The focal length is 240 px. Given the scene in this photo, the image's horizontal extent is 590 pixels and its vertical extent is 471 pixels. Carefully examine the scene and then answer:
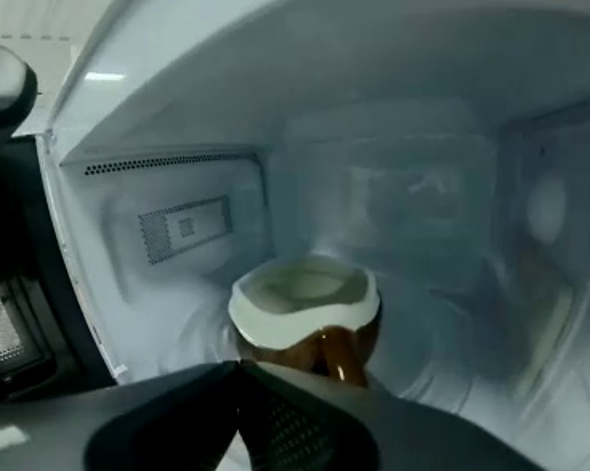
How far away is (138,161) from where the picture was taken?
17.9 cm

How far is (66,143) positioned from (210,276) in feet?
0.729

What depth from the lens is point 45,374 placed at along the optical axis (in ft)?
0.397

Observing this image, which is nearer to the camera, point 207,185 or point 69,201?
point 69,201

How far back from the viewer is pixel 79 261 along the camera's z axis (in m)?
0.141

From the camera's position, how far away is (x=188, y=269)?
259 millimetres

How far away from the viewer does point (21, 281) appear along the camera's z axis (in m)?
0.108

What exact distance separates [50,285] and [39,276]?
0.012m

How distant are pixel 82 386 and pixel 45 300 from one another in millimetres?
96

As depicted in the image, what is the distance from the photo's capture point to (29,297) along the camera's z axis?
0.370 ft

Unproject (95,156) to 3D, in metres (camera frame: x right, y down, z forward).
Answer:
(-0.143, -0.061, 0.136)

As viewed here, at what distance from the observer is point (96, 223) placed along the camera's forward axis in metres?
0.152

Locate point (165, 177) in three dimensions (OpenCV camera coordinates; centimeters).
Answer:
(-12.5, -5.9, 21.2)

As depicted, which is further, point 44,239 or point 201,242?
point 201,242

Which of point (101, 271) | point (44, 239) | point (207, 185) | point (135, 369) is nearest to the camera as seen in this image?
point (44, 239)

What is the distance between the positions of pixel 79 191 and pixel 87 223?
1.03 inches

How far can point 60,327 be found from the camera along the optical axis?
13.1 centimetres
